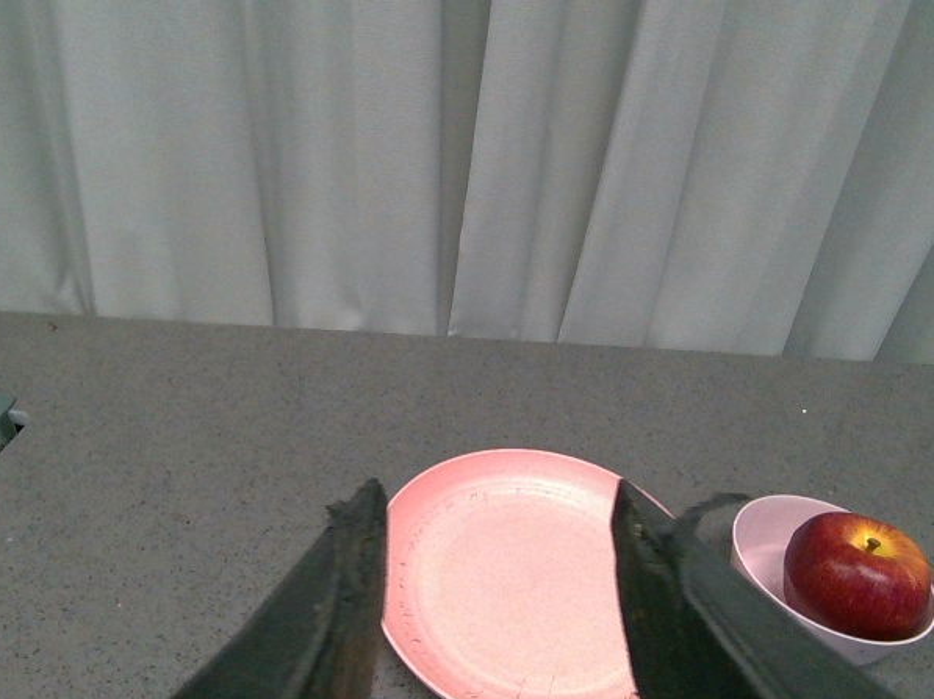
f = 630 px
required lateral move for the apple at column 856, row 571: right
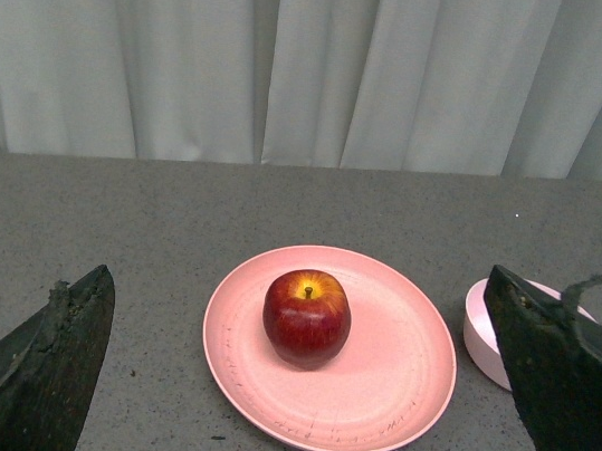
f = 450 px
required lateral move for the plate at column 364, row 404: right
